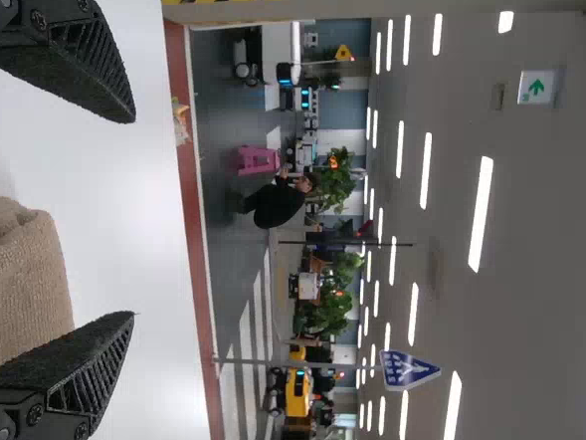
<question>What's the distance from my viewpoint to the spot at (455, 330) (feet)? Round it. Leave out the unit.</question>
<answer>17</answer>
<question>Out of the towel at (14, 289) and the spot at (504, 232), which is closer in?</question>
<answer>towel at (14, 289)</answer>
<question>What's the distance to the spot at (271, 97) from the camera position (feet)? Round it. Leave out the unit.</question>
<answer>23</answer>
<question>I'd like the distance from the camera to the spot at (497, 14). Measure in feet. Round it. Leave out the unit.</question>
<answer>13</answer>
<question>If I'm looking through this camera, how far away is the spot at (180, 85) (feet)? Round it. Leave out the unit.</question>
<answer>9</answer>
<question>Is it the spot at (547, 44) or the spot at (180, 282) that's closer to the camera?</question>
<answer>spot at (180, 282)</answer>
